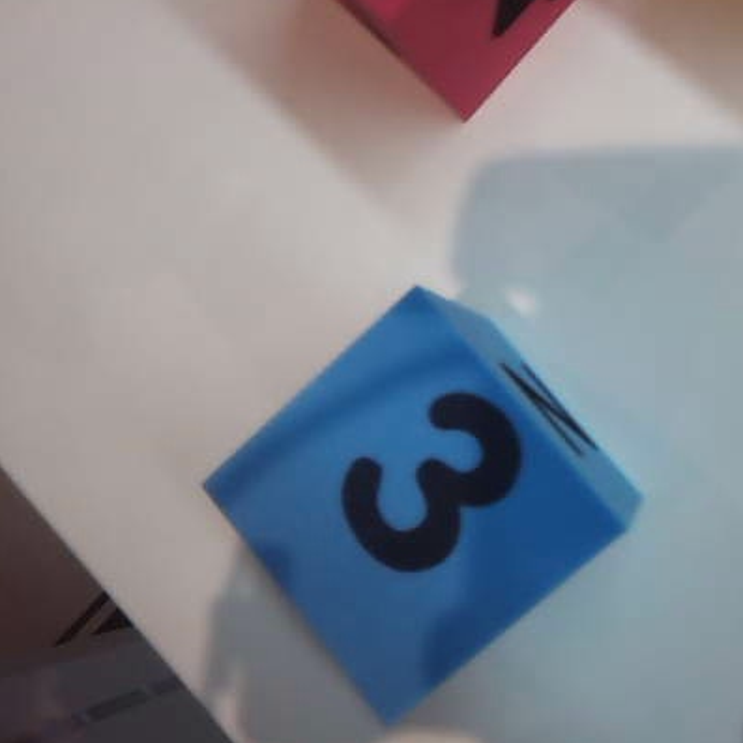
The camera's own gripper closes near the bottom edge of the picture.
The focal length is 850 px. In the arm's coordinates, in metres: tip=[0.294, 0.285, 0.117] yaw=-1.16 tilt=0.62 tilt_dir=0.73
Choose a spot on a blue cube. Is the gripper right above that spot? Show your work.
Blue cube: pixel (420, 502)
Going straight down, the gripper lands at: (482, 656)
Error right in the picture ≈ -0.011 m
Error up in the picture ≈ 0.023 m
Picture right, in the arm's axes = (cos(yaw), sin(yaw)) = (cos(-1.16), sin(-1.16)) = (0.399, -0.917)
Picture up, in the arm's axes = (-sin(yaw), cos(yaw)) = (0.917, 0.399)
Move = error right × picture right + error up × picture up = -0.011 × (0.399, -0.917) + 0.023 × (0.917, 0.399) = (0.017, 0.019) m
Target = tip + move = (0.294, 0.285) + (0.017, 0.019) = (0.311, 0.304) m
Distance to move = √(0.017² + 0.019²) = 0.025 m
Lined up (within 0.02 m)? 0.025 ≥ 0.02, so no
